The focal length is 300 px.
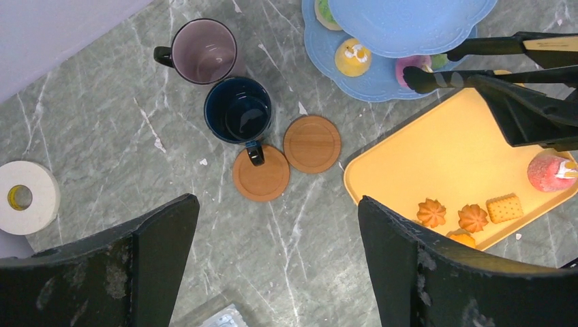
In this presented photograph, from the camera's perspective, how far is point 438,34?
0.35 metres

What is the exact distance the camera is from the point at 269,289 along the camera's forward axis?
467mm

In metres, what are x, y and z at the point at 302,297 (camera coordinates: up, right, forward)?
(-0.209, 0.022, 0.465)

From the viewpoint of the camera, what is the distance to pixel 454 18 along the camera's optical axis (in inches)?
13.85

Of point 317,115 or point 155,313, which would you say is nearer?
point 155,313

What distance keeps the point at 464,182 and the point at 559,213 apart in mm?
153

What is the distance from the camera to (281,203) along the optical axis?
18.40 inches

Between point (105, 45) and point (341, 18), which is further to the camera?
point (105, 45)

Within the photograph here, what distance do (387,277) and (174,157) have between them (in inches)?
17.09

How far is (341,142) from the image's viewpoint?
464 millimetres

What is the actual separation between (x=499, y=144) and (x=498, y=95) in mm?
216

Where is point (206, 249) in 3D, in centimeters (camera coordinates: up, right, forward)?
(-13.6, -13.2, 47.3)

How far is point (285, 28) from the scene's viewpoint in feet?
1.54

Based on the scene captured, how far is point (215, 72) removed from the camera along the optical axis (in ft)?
1.55

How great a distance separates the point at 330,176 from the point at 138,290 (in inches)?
15.35

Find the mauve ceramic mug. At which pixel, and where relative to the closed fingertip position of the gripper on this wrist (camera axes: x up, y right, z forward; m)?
(203, 51), offset (0.191, -0.123, 0.298)

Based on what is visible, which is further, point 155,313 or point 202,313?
point 202,313

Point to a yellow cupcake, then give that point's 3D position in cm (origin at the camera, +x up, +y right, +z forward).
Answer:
(352, 56), at (15.7, 9.3, 42.6)

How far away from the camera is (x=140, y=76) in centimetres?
47.9
